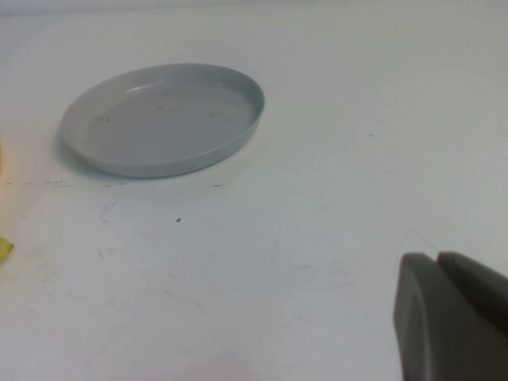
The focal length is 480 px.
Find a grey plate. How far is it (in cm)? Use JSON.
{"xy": [162, 120], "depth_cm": 45.2}
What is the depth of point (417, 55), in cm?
54.4
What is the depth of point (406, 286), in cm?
11.4
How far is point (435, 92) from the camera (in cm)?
47.2
